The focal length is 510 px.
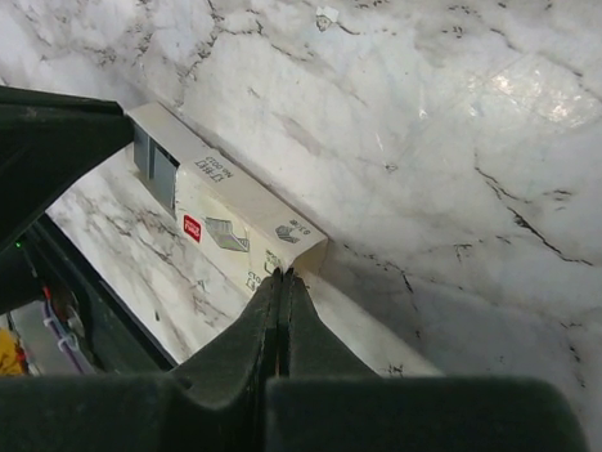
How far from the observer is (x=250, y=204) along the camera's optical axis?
15.5 cm

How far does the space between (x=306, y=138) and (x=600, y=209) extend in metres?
0.08

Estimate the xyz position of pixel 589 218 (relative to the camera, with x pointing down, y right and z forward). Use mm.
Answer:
(-1, 53, 91)

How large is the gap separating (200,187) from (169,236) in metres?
0.08

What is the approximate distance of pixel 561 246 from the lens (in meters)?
0.10

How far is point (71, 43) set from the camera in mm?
238

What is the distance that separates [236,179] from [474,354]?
8.8 centimetres

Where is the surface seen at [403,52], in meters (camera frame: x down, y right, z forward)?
(-0.037, 0.022, 0.107)

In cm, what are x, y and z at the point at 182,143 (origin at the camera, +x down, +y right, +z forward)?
(-2.9, -4.1, 17.5)

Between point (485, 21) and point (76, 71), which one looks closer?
point (485, 21)

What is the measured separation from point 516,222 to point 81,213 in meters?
0.29

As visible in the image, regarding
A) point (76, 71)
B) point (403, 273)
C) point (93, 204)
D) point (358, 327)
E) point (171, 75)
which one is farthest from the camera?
point (93, 204)

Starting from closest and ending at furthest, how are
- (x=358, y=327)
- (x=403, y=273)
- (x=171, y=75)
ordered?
(x=403, y=273)
(x=358, y=327)
(x=171, y=75)

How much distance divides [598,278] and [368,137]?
58 millimetres

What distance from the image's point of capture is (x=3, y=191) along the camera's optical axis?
17.6 cm

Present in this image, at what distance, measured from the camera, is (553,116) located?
8.9 cm

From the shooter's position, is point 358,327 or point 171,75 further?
point 171,75

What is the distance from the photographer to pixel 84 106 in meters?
0.18

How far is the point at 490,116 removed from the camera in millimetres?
98

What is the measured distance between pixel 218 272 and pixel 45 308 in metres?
0.42

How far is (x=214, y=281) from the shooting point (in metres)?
0.22

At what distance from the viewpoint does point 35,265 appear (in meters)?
0.44
